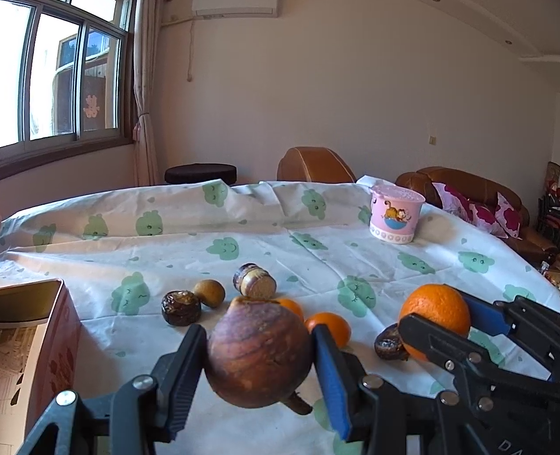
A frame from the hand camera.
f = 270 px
From the pink cartoon cup at 396,219 to the spot at 362,209 it is 10.8cm.
In this image, the depth of the small tan fruit at 209,291 is roughly 23.2cm.
Relative to the camera, the spot at 82,189 sits at a depth of 138.3cm.
The camera is separated from the orange at 438,311 by 12.0cm.
